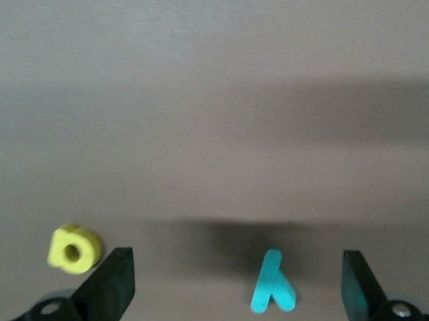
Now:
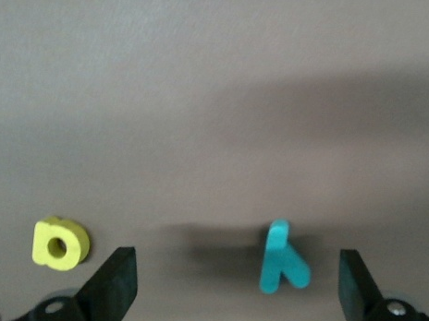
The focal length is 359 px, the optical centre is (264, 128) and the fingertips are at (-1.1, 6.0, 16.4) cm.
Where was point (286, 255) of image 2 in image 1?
[277, 280]
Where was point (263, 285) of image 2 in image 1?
[253, 305]
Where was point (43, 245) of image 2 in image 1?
[60, 250]
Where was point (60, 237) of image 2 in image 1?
[76, 244]
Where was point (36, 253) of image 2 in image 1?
[52, 257]
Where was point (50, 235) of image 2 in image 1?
[67, 242]
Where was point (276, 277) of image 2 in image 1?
[266, 299]
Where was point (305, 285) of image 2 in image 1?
[291, 309]
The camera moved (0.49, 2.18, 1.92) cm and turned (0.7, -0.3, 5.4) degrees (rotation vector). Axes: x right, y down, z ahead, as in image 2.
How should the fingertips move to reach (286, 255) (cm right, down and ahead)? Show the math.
Same point in image 1: (277, 280)
Lens distortion: small
With the camera's turn undone = (277, 280) rotated by (-0.7, 0.3, -5.4) degrees = (293, 283)
Parallax in y = 283 − 255 = 28 px
Pixels from centre = 283 − 128 = 155 px
Depth = (focal length × move down − pixels from centre × move ahead) / parallax = (359 × 2.18 − 155 × 1.92) / 28 = (782.62 − 297.6) / 28 = 485.02 / 28 = 17.3 cm
Right of the camera = (x − centre x) × depth / focal length = (286 − 264) × 17.3 / 359 = 1.1 cm
Down from the camera = (y − centre y) × depth / focal length = (255 − 128) × 17.3 / 359 = 6.1 cm
From the fingertips = (right, down, depth) − fingertips = (1.1, 6.1, 17.3) − (-1.1, 6.0, 16.4) = (2.2, 0.1, 0.9) cm
Between the fingers? maybe
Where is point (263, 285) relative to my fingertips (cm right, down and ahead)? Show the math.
Same point in image 1: (253, 305)
Lens distortion: small
With the camera's turn undone = (253, 305) rotated by (-0.7, 0.3, -5.4) degrees = (272, 311)
Parallax in y = 311 − 285 = 26 px
Pixels from centre = 311 − 128 = 183 px
Depth = (focal length × move down − pixels from centre × move ahead) / parallax = (359 × 2.18 − 183 × 1.92) / 26 = (782.62 − 351.36) / 26 = 431.26 / 26 = 16.6 cm
Right of the camera = (x − centre x) × depth / focal length = (263 − 264) × 16.6 / 359 = 0.0 cm
Down from the camera = (y − centre y) × depth / focal length = (285 − 128) × 16.6 / 359 = 7.3 cm
From the fingertips = (right, down, depth) − fingertips = (0.0, 7.3, 16.6) − (-1.1, 6.0, 16.4) = (1.1, 1.3, 0.2) cm
Between the fingers? maybe
